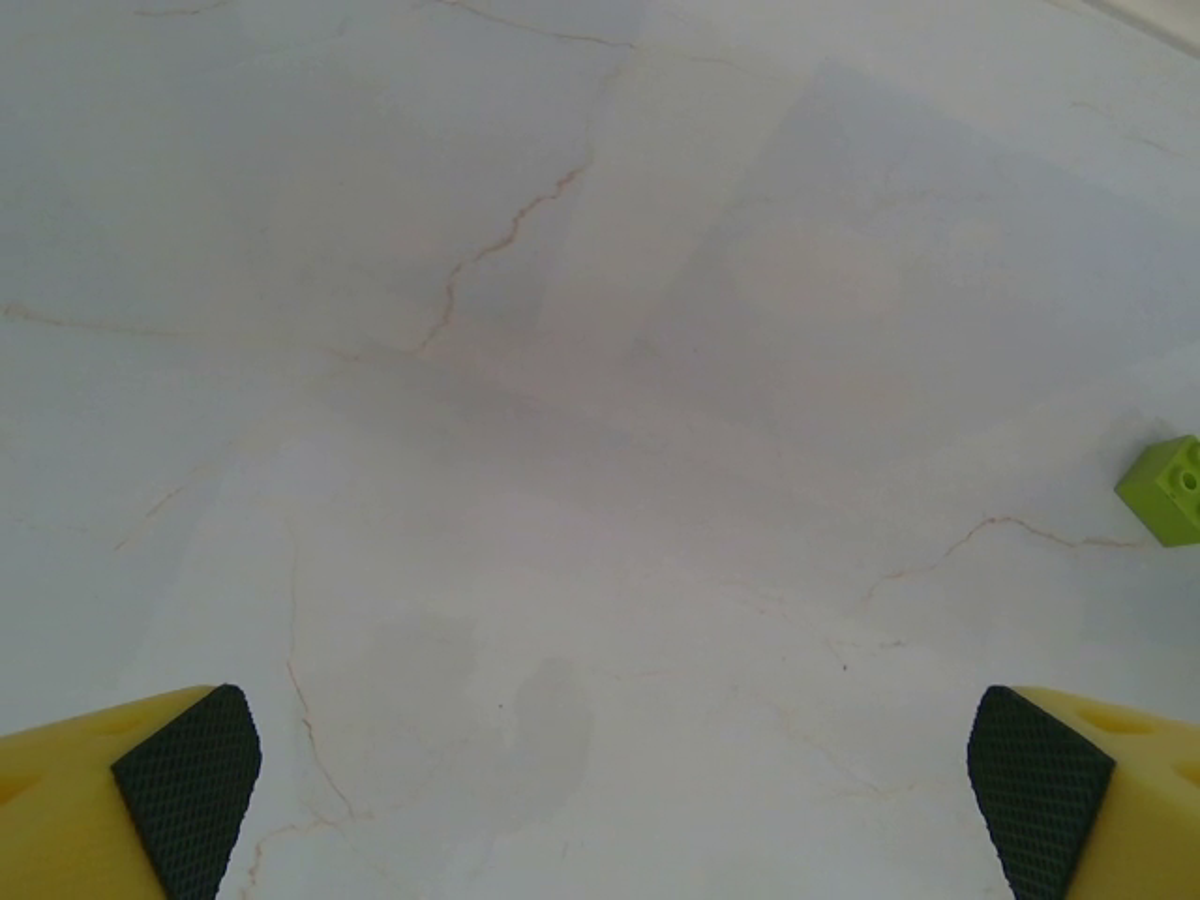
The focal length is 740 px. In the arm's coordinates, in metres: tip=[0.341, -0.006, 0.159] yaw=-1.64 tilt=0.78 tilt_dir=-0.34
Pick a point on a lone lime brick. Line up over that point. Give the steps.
Lone lime brick: pixel (1167, 492)
Where the gripper would land: (495, 696)
Error right in the picture ≈ 0.257 m
Error up in the picture ≈ 0.070 m
Picture right, in the arm's axes = (cos(yaw), sin(yaw)) = (cos(-1.64), sin(-1.64)) = (-0.069, -0.998)
Picture up, in the arm's axes = (-sin(yaw), cos(yaw)) = (0.998, -0.069)
Move = error right × picture right + error up × picture up = 0.257 × (-0.069, -0.998) + 0.070 × (0.998, -0.069) = (0.052, -0.261) m
Goal = tip + move = (0.341, -0.006) + (0.052, -0.261) = (0.393, -0.267) m
Distance to move = √(0.052² + (-0.261)²) = 0.266 m
Lined up already (within 0.02 m)? 0.266 ≥ 0.02, so no
